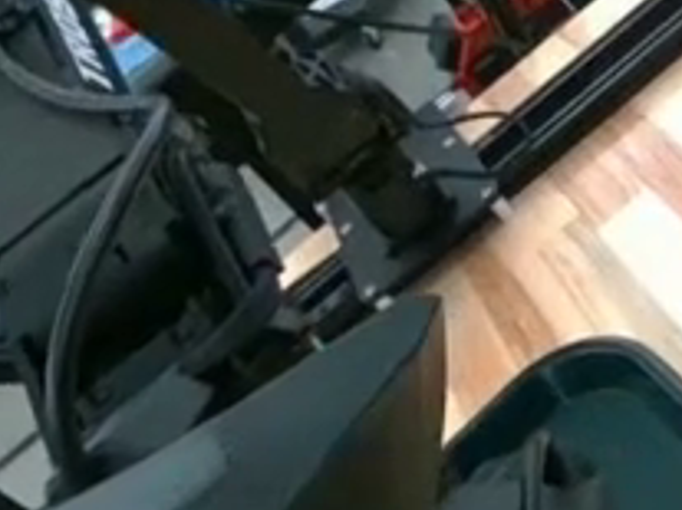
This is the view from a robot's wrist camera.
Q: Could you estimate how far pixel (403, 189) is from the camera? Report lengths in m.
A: That's 0.766 meters.
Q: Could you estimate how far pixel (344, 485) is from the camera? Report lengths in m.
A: That's 0.076 meters.
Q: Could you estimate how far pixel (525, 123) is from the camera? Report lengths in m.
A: That's 0.790 meters.
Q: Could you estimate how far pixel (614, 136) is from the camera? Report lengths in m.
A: That's 0.725 meters.
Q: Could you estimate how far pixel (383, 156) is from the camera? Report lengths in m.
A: That's 0.761 meters.
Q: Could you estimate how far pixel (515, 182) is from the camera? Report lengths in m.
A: That's 0.765 meters.
